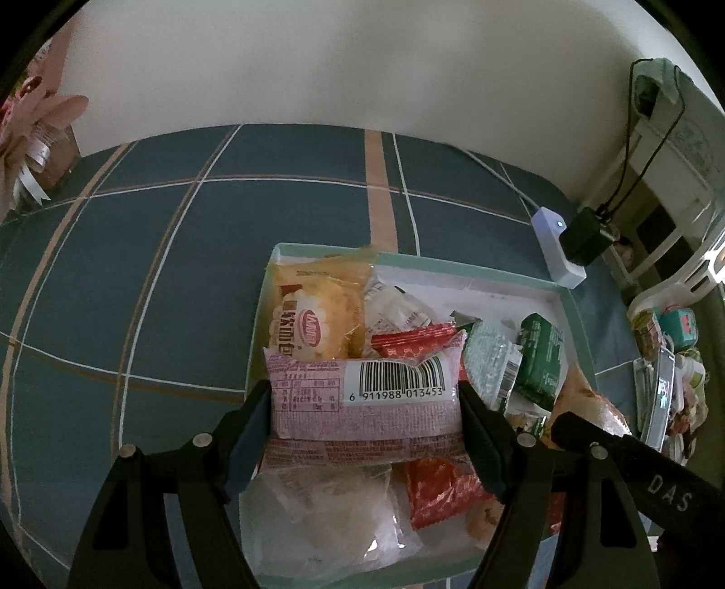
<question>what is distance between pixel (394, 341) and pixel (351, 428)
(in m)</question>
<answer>0.080 metres</answer>
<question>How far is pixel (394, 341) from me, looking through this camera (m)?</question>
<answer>0.164 metres</answer>
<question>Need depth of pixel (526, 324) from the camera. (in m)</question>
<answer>0.220 metres</answer>
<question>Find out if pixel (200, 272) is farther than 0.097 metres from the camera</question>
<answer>Yep</answer>
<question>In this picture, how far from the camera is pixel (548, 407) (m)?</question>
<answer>0.186 metres</answer>
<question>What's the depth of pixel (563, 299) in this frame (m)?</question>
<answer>0.244 metres</answer>
